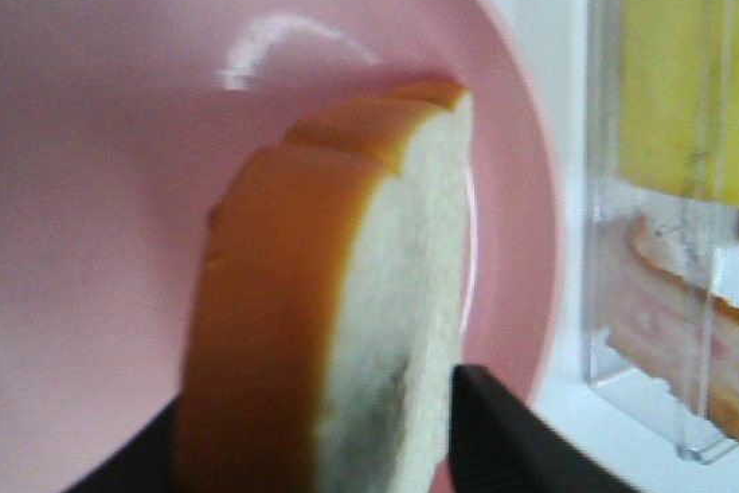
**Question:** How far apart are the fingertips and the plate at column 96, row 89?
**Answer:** The plate is 90 millimetres away.

